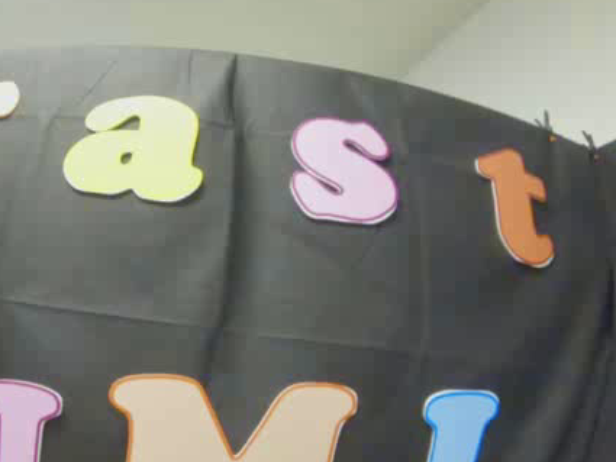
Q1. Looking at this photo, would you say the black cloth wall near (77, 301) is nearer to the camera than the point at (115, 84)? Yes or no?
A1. Yes.

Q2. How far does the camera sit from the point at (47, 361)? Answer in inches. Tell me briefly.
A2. Seen from the camera, the point at (47, 361) lies at a depth of 22.3 in.

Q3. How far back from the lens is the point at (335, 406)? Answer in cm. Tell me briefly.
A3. From the lens, the point at (335, 406) is about 65.8 cm away.

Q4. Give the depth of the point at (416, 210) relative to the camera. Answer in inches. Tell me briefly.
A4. The point at (416, 210) is at a depth of 34.3 in.

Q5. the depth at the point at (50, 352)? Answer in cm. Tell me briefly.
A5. From where the picture was taken, the point at (50, 352) is about 57.2 cm away.

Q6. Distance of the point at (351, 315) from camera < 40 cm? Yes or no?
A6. No.

